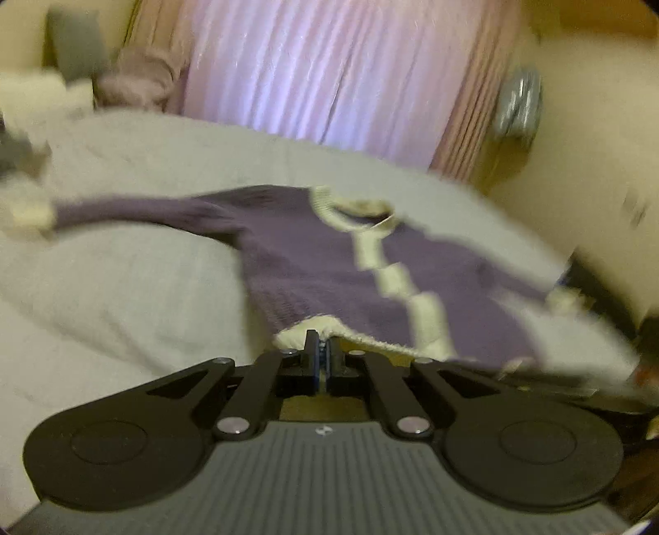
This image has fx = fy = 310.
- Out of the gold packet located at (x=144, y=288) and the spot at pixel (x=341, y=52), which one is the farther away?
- This image doesn't seem to have a gold packet in it.
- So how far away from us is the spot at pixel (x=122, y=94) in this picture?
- 1059 mm.
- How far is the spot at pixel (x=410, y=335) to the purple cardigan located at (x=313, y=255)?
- 177 mm.
